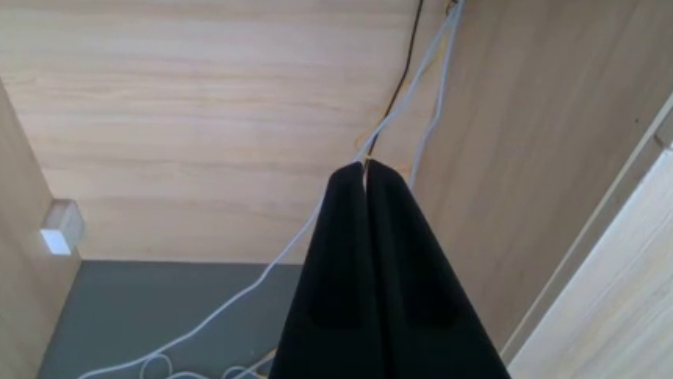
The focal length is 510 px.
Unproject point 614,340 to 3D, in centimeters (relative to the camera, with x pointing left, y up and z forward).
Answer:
(-27.2, -15.0, 52.0)

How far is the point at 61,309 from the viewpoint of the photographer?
107.1 centimetres

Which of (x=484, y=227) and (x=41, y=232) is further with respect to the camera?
(x=41, y=232)

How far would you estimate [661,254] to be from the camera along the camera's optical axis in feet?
1.434

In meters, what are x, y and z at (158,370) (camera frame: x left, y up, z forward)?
(0.357, -0.360, 1.017)

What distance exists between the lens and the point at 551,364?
556 millimetres

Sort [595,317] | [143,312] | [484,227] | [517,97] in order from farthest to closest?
[143,312]
[484,227]
[517,97]
[595,317]

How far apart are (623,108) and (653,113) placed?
0.029 meters

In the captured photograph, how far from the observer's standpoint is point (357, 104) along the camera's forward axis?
0.893 m

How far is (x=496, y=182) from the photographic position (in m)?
0.613

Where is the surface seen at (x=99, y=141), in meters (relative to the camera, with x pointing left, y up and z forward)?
(0.437, 0.085, 0.943)

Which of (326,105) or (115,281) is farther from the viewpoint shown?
(115,281)

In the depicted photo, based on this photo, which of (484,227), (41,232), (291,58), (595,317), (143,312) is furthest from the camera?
(143,312)

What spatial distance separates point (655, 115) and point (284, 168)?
70.5 centimetres

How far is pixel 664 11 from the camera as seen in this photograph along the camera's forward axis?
355 millimetres

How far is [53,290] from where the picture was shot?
41.08 inches

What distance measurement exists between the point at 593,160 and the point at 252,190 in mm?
712

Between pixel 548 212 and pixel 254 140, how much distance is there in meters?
0.584

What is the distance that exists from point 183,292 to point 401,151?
21.90 inches

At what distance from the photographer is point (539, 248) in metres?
0.507

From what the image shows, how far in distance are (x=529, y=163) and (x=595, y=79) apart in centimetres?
12.2

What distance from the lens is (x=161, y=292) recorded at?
3.638ft

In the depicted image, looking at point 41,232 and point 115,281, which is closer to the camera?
point 41,232
